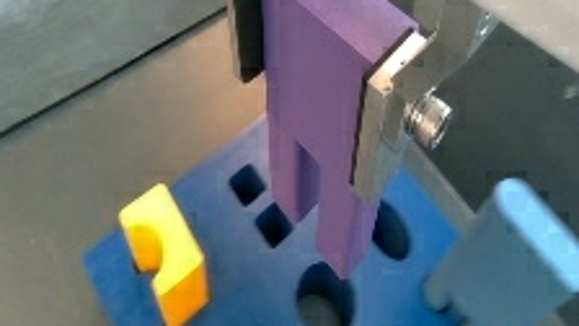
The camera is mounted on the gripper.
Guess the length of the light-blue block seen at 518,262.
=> Approx. 0.080 m.
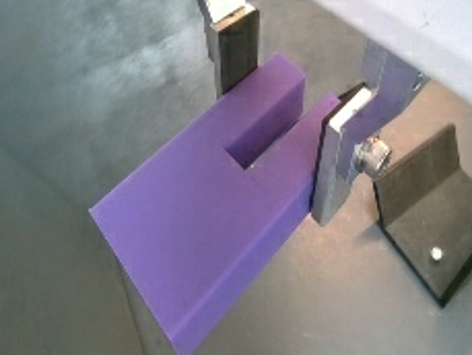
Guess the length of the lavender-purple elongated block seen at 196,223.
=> Approx. 0.107 m.
